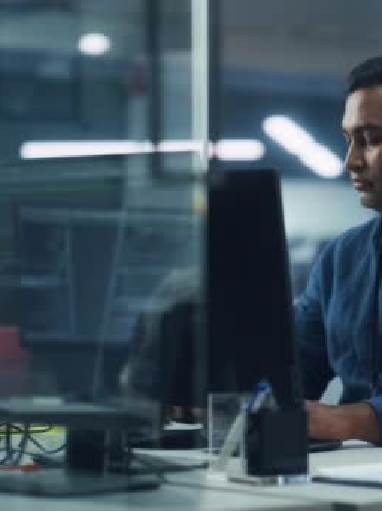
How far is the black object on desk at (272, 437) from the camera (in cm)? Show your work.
Edges: (276, 408), (276, 475)
Physical size ≈ 7.2 cm
Apparent size = 475 - 408 = 67 px
Focal length ≈ 2090 px
Depth = focal length * physical size / apparent size = 2090 * 7.2 / 67 = 224.6 cm
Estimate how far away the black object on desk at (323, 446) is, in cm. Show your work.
Edges: (308, 446), (342, 446)
Physical size ≈ 4.2 cm
Apparent size = 342 - 308 = 34 px
Depth = focal length * physical size / apparent size = 2090 * 4.2 / 34 = 258.2 cm
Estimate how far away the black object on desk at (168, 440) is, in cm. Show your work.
Edges: (129, 441), (206, 438)
Physical size ≈ 9.8 cm
Apparent size = sqrt((206 - 129)^2 + (441 - 438)^2) = 77 px
Depth = focal length * physical size / apparent size = 2090 * 9.8 / 77 = 266.0 cm
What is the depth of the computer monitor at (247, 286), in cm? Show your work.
Edges: (241, 170), (252, 389)
Physical size ≈ 26.0 cm
Apparent size = sqrt((252 - 241)^2 + (389 - 170)^2) = 219 px
Depth = focal length * physical size / apparent size = 2090 * 26.0 / 219 = 248.1 cm
